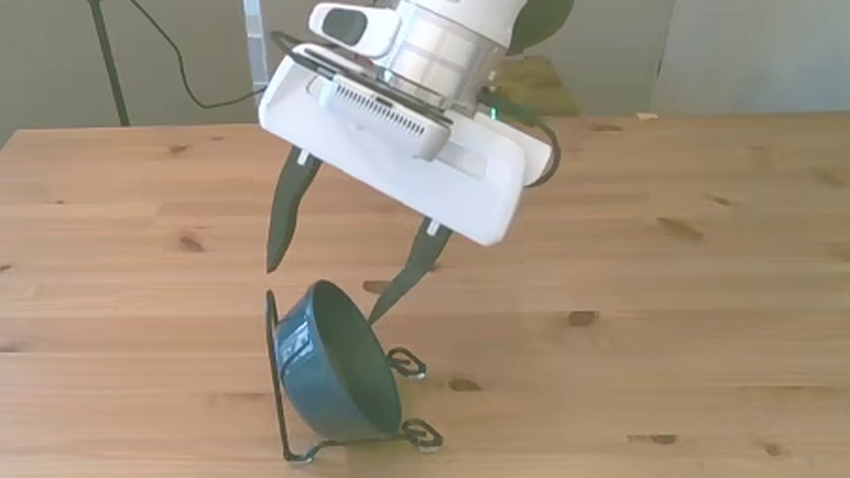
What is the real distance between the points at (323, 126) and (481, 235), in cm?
13.4
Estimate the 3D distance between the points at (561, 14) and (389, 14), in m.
0.17
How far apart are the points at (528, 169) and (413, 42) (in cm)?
11.3
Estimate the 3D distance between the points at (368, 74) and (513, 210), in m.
0.14
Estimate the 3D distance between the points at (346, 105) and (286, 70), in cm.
5.1
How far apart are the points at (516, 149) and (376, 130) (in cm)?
9.7
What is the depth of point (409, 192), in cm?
51.1
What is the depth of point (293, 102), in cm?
53.5
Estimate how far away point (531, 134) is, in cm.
49.8
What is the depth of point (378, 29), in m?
0.49
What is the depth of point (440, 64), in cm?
47.7
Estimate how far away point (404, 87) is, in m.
0.50
